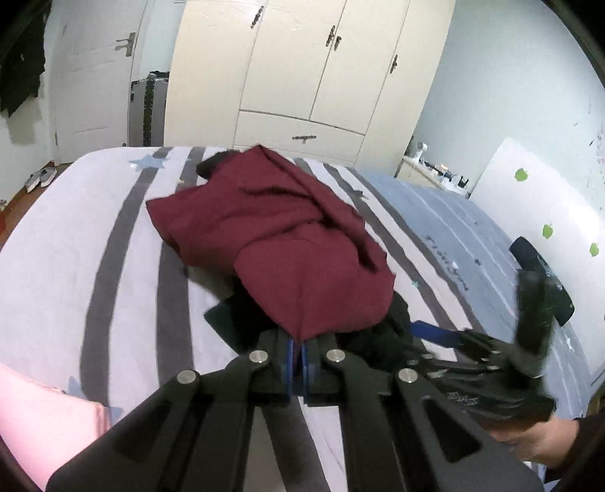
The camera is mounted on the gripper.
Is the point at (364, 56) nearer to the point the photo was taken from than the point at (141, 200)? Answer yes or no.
No
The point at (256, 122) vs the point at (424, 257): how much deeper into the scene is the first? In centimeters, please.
64.4
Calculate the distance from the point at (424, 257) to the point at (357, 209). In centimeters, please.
18.7
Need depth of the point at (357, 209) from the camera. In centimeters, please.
52.1
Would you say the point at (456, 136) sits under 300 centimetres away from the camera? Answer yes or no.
Yes
